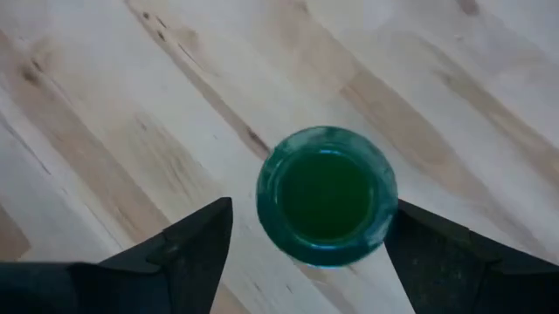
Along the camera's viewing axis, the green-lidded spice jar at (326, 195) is 81 mm out.
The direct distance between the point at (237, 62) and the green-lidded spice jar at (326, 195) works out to 159 mm.
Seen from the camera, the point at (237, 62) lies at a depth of 209 mm.
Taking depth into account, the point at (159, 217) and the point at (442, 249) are 182 mm apart.
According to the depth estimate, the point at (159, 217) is 200 mm from the camera.
